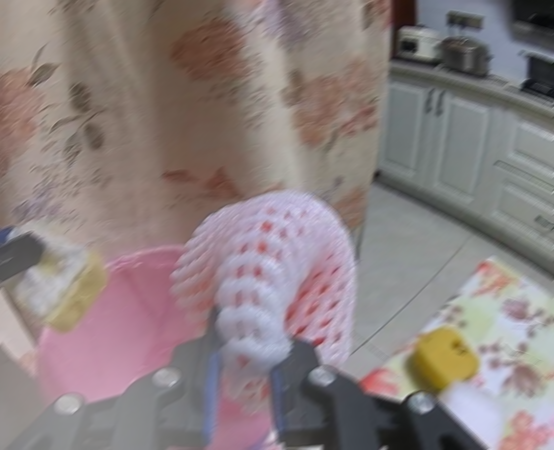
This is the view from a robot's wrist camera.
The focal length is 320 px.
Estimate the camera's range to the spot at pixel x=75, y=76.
approximately 24.2 centimeters
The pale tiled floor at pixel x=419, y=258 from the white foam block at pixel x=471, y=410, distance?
approximately 131.5 centimeters
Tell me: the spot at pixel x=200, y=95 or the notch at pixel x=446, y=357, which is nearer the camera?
the notch at pixel x=446, y=357
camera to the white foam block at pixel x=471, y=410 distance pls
approximately 18.2 centimeters
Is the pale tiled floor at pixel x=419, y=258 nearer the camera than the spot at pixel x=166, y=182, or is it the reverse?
the spot at pixel x=166, y=182
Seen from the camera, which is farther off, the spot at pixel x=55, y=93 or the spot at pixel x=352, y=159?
the spot at pixel x=352, y=159
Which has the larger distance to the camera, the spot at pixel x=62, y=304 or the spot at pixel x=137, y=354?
the spot at pixel x=137, y=354
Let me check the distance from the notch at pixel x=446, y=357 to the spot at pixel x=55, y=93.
approximately 45.0 centimeters
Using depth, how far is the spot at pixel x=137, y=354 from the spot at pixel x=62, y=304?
approximately 27.7 centimeters
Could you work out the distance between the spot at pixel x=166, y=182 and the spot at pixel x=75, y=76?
approximately 16.3 centimeters
